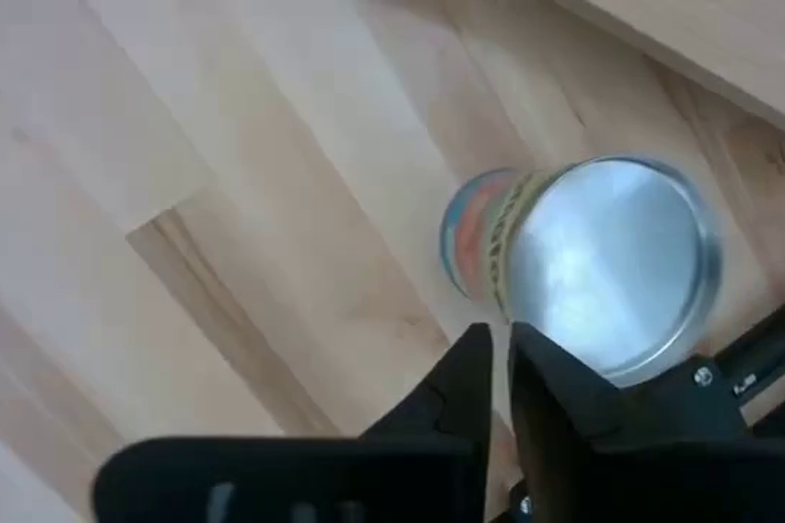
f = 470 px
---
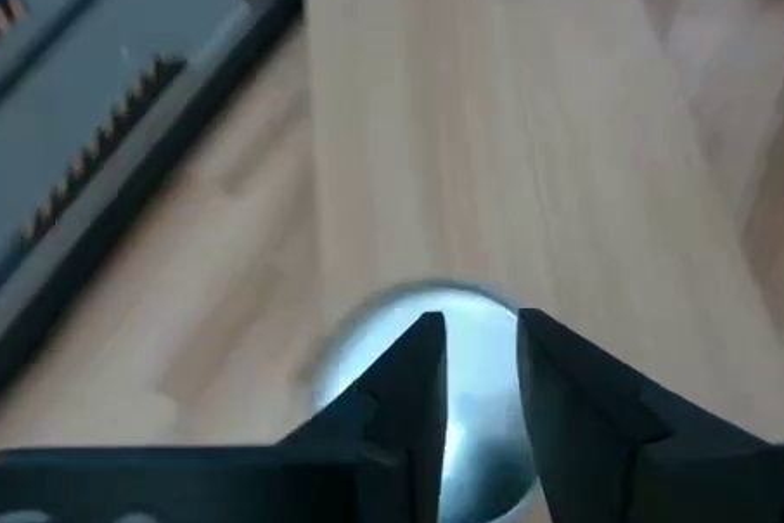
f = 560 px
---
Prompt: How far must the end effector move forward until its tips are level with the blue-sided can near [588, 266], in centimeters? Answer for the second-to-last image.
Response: Depth-wise, along the approach, the blue-sided can near [588, 266] lies in front of the fingers by 1.2 centimetres.

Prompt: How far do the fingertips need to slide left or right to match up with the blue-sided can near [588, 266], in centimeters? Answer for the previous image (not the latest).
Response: The arm's lateral step to align the jaws with the blue-sided can near [588, 266] is 2.2 centimetres right.

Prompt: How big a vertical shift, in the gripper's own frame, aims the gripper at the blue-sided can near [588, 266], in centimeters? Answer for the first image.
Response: The up/down offset of the blue-sided can near [588, 266] from the tool axis, in the gripper frame, is 1.5 centimetres up.

